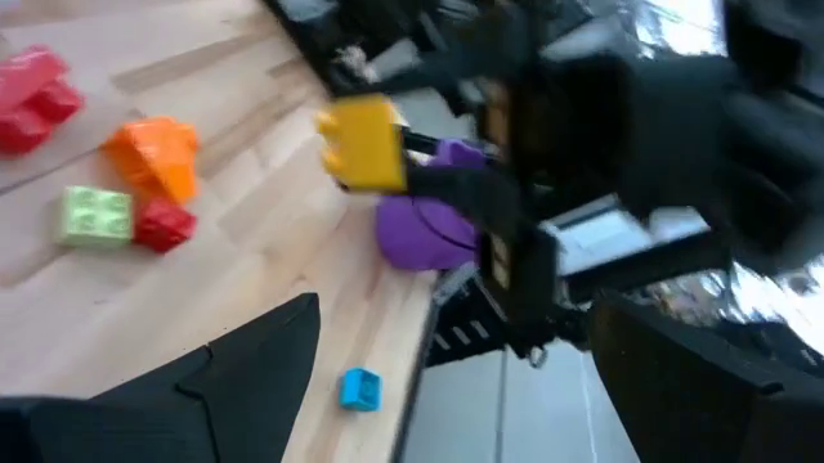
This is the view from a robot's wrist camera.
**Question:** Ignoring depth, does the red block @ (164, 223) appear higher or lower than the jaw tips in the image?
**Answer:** higher

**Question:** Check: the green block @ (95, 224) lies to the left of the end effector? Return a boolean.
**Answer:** true

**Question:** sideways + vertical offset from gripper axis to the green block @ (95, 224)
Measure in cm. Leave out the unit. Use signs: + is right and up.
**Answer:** (-20.3, -2.3)

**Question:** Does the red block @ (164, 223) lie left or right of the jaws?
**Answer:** left

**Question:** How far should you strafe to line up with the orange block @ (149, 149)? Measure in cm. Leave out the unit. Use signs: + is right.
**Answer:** -19.3

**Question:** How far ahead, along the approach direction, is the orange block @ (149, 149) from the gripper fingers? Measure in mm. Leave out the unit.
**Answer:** 190

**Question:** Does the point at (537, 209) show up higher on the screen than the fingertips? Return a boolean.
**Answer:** true

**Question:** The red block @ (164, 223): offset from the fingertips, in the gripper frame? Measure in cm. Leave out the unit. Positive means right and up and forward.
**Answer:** (-17.6, -3.0, 16.2)

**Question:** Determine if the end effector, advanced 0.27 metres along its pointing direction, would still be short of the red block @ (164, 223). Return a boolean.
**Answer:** false

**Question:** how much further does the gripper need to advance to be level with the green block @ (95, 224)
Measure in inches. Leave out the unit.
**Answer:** 5.5

